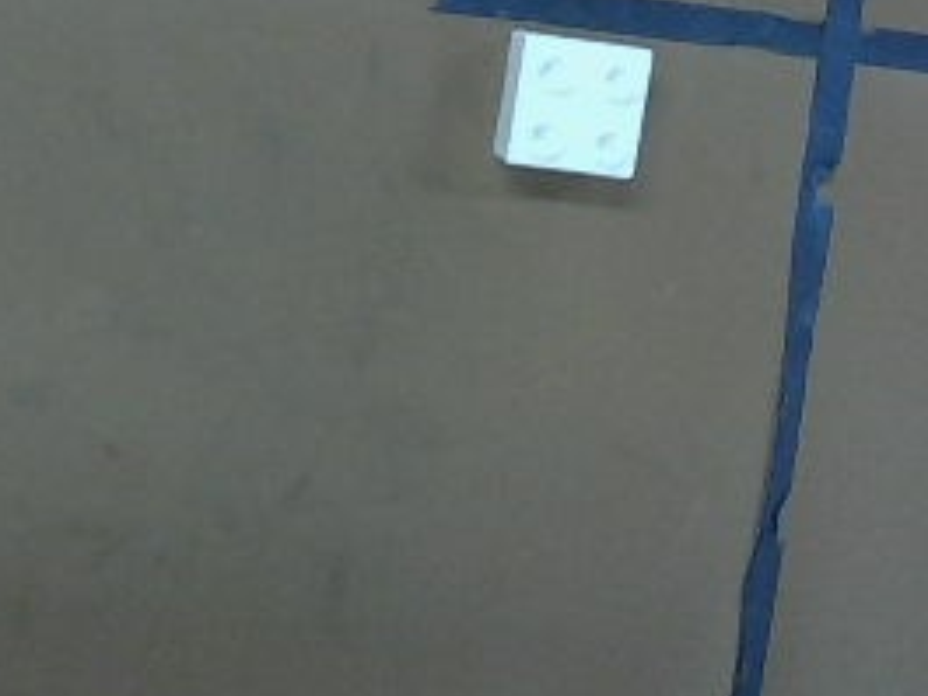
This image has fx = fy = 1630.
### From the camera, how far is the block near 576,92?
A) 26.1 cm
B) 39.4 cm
B

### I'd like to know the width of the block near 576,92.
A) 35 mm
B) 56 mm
A

